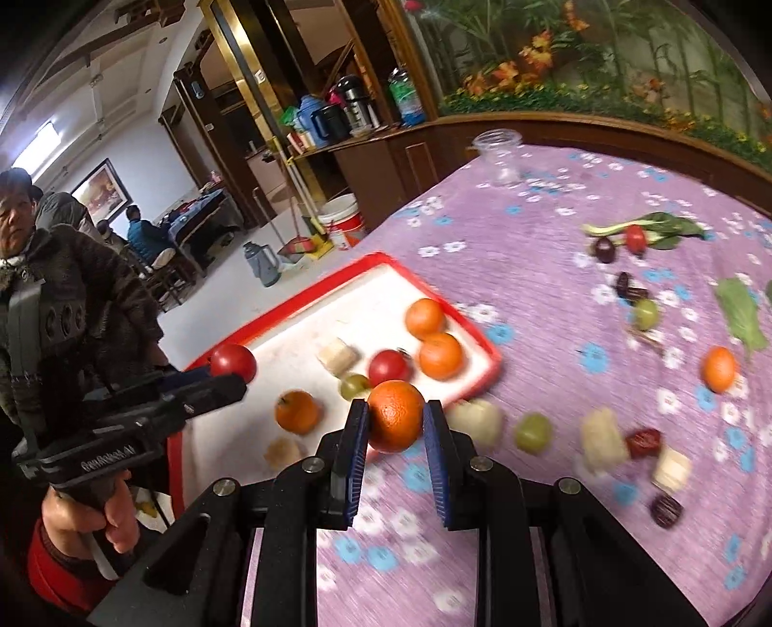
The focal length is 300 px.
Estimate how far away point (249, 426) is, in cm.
24.5
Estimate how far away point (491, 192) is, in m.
0.414
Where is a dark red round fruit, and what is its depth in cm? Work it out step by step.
Position in the image: (390, 364)
Edge pixels: (368, 371), (411, 362)
Apparent span = sqrt((411 - 368)^2 + (371 - 362)^2) = 44 px
Physical span: about 3.4 cm
Distance = focal length * physical span / apparent span = 300 * 3.4 / 44 = 23.2 cm
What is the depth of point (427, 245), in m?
0.365
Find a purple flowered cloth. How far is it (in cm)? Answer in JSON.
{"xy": [505, 253], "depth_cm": 30.5}
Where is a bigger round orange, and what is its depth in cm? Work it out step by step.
Position in the image: (395, 403)
Edge pixels: (394, 380), (398, 452)
Apparent span = sqrt((398 - 394)^2 + (452 - 380)^2) = 72 px
Physical span: about 3.2 cm
Distance = focal length * physical span / apparent span = 300 * 3.2 / 72 = 13.3 cm
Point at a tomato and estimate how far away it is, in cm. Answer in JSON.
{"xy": [229, 358], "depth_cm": 16.2}
